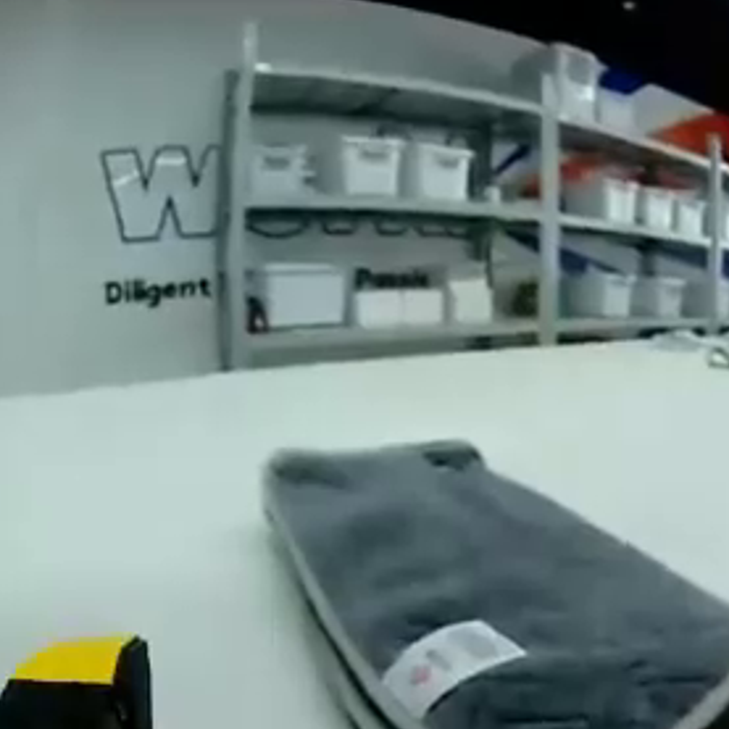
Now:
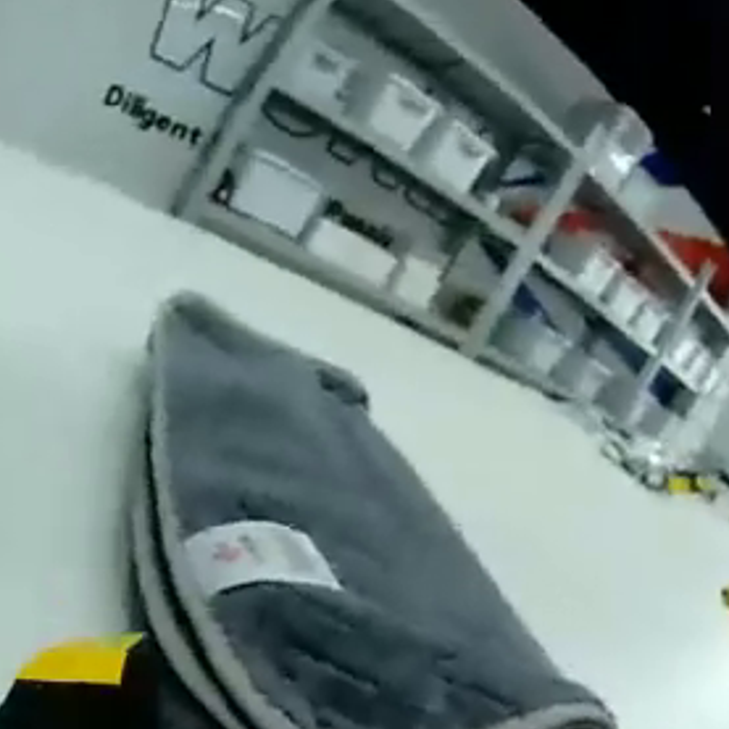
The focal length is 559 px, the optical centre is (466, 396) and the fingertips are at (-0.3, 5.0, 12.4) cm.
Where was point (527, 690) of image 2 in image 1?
[716, 658]
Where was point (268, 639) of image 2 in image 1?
[485, 726]
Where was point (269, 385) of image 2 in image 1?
[387, 495]
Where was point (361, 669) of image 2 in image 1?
[570, 712]
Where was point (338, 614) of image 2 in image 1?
[531, 678]
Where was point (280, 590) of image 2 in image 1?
[476, 684]
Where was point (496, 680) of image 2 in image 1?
[686, 663]
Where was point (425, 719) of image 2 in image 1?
[638, 727]
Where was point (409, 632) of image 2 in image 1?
[596, 660]
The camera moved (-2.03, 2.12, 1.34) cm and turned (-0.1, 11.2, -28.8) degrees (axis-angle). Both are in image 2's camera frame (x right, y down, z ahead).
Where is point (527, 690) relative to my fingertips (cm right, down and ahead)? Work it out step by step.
Same point in image 1: (716, 658)
Lens distortion: too large to triangulate
Depth by eye ≈ 17.1 cm
Right of the camera ≈ 2.1 cm
Down from the camera ≈ 10.0 cm
From the fingertips = (right, down, depth) - fingertips = (2.1, 10.0, 17.1) - (-0.3, 5.0, 12.4) = (2.4, 5.0, 4.7) cm
Between the fingers? no
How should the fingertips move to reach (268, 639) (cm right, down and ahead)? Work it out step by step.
Same point in image 1: (485, 726)
Lens distortion: noticeable, but triangulation still works here
Without the rotation = (485, 726) rotated by (0.1, -11.2, 28.8) degrees = (210, 678)
Shift in x = 210 - 268 = -58 px
Pixels from centre = 210 - 466 = -256 px
Depth = (focal length · move right - pixels from centre · move ahead) / shift = (559 · (-2.03) - (-256) · 1.34) / (-58) = (-1134.77 - (-343.04)) / (-58) = -791.73 / (-58) = 13.7 cm
Right of the camera ≈ -5.4 cm
Down from the camera ≈ 6.6 cm
From the fingertips = (right, down, depth) - fingertips = (-5.4, 6.6, 13.7) - (-0.3, 5.0, 12.4) = (-5.1, 1.6, 1.3) cm
Between the fingers? no
